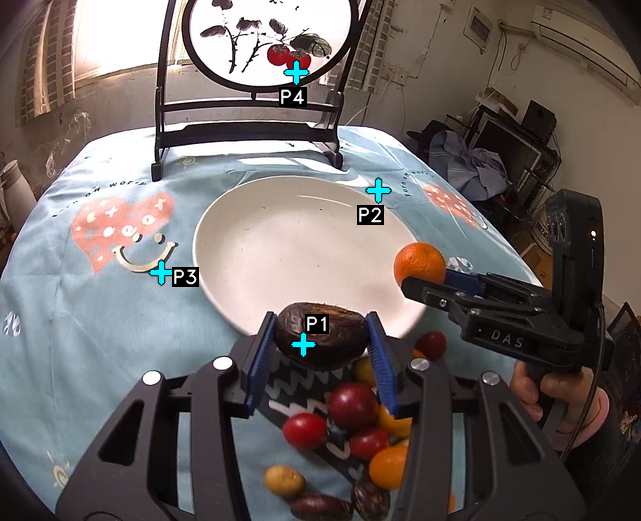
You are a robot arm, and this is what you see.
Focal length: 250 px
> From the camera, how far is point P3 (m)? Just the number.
0.213
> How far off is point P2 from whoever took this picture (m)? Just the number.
0.424
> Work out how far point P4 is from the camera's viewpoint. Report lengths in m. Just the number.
0.349
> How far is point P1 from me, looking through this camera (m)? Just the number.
0.098
